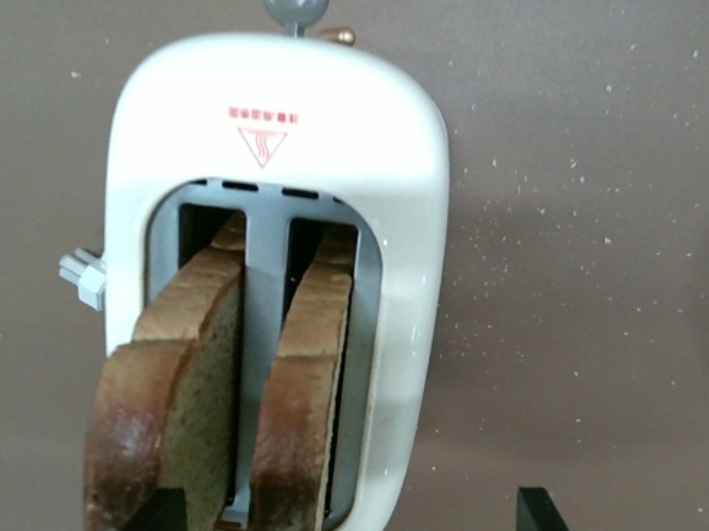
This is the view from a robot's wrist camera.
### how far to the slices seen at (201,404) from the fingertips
0.060m.

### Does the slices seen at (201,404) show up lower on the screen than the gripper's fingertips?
No.

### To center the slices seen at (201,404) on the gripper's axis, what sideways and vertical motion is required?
0.051m left, then 0.021m up.

